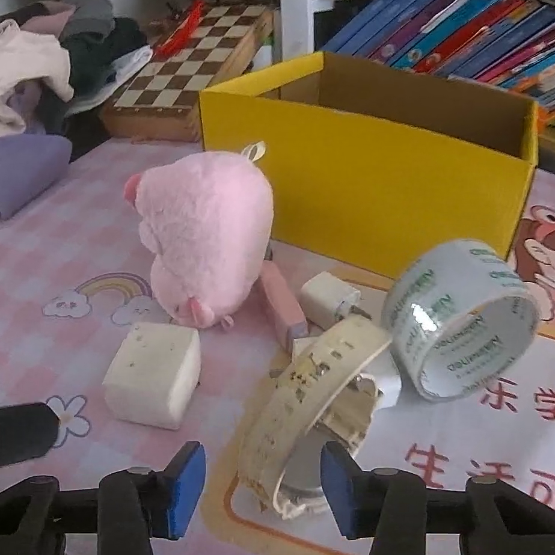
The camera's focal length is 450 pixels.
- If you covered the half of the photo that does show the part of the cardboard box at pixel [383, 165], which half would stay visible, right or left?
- Left
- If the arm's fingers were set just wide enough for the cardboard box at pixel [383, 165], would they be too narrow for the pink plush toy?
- No
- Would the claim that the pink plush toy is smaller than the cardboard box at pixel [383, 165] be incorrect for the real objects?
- No
